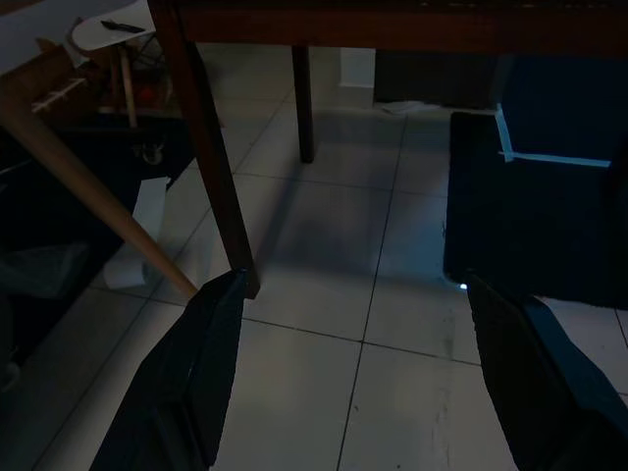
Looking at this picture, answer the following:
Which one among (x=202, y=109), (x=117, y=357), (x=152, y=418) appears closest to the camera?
(x=152, y=418)

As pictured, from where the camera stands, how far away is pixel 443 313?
0.90 meters

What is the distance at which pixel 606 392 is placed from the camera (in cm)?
6.7

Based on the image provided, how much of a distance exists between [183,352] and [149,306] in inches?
38.58

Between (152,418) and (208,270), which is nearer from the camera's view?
(152,418)

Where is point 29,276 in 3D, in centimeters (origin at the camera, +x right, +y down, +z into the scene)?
(-66.2, 10.6, 92.5)

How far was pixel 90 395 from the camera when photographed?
2.695 ft

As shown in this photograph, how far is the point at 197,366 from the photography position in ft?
0.24

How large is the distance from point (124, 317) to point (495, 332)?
1004 millimetres

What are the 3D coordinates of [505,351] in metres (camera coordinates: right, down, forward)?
(0.043, 0.027, 0.089)

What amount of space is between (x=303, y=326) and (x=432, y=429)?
331 millimetres

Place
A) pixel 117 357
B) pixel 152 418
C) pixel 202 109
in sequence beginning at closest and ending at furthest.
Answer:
pixel 152 418
pixel 202 109
pixel 117 357

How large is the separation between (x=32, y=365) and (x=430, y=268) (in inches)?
36.96

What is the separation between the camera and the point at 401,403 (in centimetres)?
76.5

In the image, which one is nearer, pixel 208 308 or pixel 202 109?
pixel 208 308

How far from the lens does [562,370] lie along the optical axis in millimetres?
71

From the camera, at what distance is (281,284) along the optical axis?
987 millimetres

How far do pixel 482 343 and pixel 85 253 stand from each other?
117.7 centimetres

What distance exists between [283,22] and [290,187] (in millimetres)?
767

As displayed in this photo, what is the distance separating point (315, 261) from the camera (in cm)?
103.1

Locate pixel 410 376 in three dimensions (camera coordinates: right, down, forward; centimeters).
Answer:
(19.5, 29.4, 80.3)

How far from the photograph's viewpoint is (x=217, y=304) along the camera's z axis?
0.09 m

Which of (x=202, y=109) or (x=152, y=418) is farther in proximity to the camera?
(x=202, y=109)
